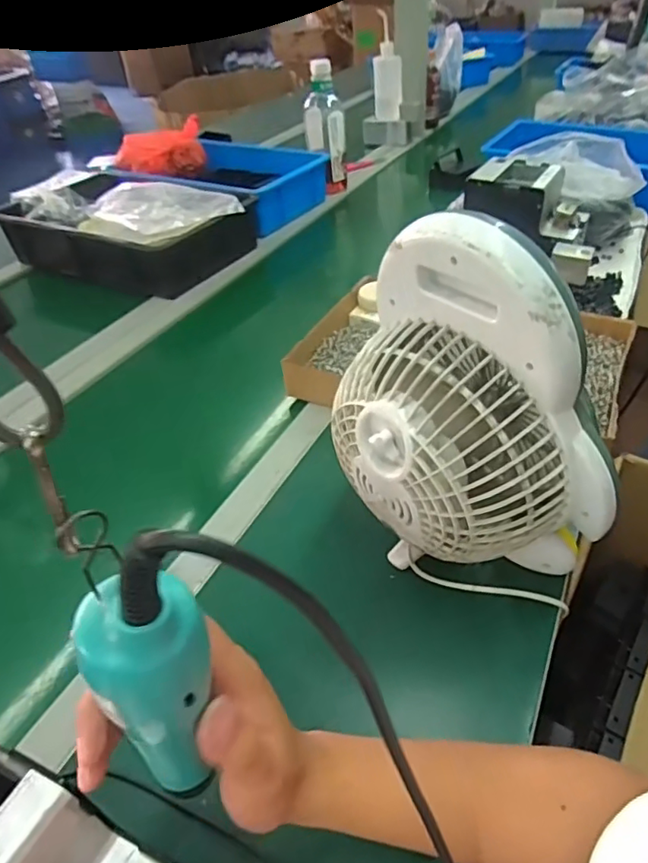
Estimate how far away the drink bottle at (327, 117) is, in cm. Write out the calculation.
Edge pixels: (320, 58), (328, 194)
Actual size ≈ 29.6 cm
Size in the image = √((328 − 320)² + (194 − 58)²) = 136 px
Focal length ≈ 570 px
Depth = focal length × actual size ÷ size in the image = 570 × 29.6 ÷ 136 = 124.1 cm
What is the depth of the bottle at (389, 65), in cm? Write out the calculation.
Edge pixels: (384, 10), (388, 122)
Actual size ≈ 29.9 cm
Size in the image = √((388 − 384)² + (122 − 10)²) = 112 px
Depth = focal length × actual size ÷ size in the image = 570 × 29.9 ÷ 112 = 152.2 cm
